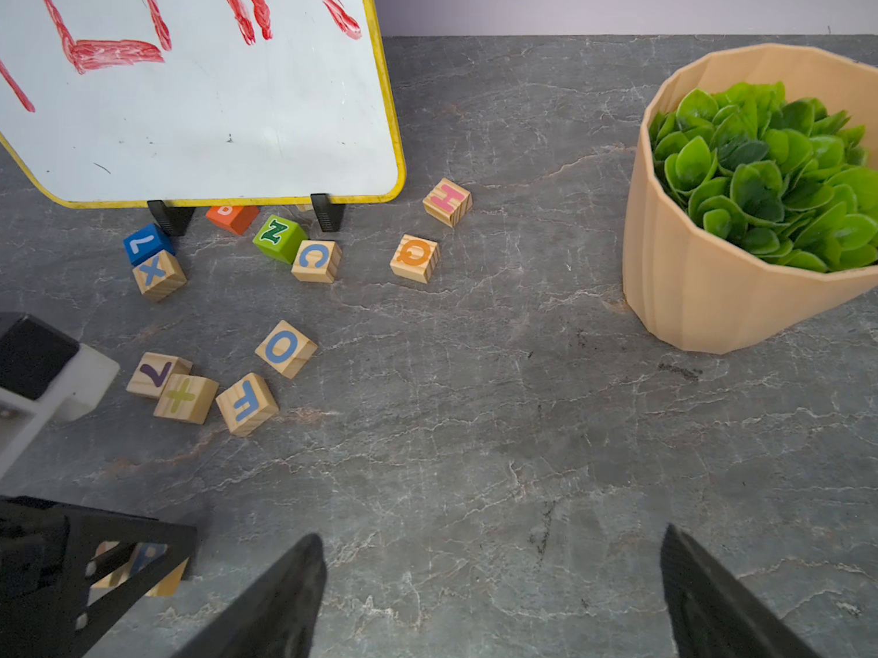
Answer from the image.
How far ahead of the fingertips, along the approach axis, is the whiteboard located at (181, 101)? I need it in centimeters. 26.8 cm
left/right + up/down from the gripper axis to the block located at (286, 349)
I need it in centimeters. 15.3 cm left and 4.7 cm down
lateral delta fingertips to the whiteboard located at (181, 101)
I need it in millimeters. 233 mm left
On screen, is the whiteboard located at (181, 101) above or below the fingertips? above
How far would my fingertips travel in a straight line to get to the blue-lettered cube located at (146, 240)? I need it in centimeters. 40.9 cm
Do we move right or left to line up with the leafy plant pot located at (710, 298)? right
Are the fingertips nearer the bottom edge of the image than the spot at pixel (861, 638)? no
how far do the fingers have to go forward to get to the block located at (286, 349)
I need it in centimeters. 18.9 cm
